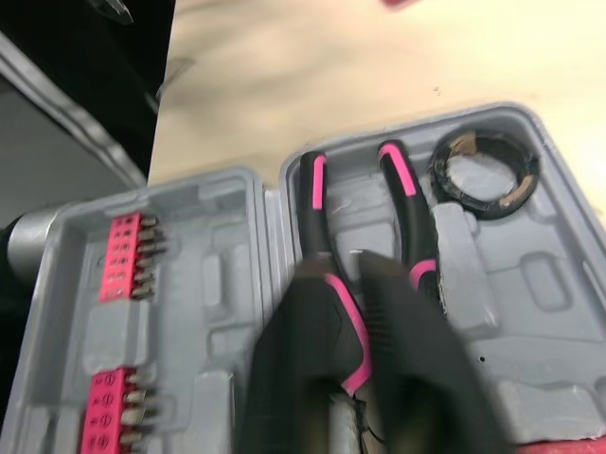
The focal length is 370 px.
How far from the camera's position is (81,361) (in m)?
0.169

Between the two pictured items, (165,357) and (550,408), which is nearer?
(550,408)

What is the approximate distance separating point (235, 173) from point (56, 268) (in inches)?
4.08

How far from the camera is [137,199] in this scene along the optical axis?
0.193 metres

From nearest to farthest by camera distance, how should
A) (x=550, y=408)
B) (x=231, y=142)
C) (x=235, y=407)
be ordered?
(x=550, y=408) → (x=235, y=407) → (x=231, y=142)

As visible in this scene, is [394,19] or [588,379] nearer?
[588,379]

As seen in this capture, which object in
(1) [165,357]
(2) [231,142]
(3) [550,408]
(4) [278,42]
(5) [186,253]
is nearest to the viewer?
(3) [550,408]

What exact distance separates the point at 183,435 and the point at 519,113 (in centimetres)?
19.7

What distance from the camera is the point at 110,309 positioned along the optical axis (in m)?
0.167

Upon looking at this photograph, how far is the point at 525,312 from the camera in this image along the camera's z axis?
14.0 centimetres

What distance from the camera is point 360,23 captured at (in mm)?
248

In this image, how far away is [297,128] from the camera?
0.714 feet

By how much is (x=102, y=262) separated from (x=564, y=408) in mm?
209

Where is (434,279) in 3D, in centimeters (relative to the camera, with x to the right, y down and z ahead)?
(4.7, 2.0, 14.3)

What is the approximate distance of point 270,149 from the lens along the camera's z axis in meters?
0.214

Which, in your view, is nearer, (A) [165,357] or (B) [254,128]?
(A) [165,357]

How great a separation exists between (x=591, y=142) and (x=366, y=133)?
0.104 m

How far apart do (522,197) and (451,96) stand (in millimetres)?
78

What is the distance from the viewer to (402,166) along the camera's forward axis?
166mm

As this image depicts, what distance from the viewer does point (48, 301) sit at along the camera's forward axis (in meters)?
0.181

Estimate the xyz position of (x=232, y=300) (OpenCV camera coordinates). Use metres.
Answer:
(-0.035, 0.033, 0.168)

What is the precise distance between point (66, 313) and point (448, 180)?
7.62 inches

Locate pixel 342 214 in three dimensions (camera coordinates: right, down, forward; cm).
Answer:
(1.6, -0.7, 18.0)
